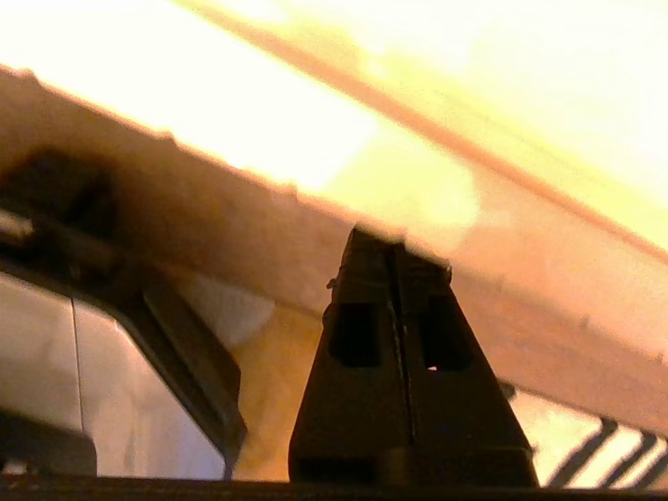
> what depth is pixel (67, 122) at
It's about 45.5 cm away.
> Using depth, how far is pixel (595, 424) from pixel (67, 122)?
I get 76.0 cm.
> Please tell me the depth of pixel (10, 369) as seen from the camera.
27.1 cm.
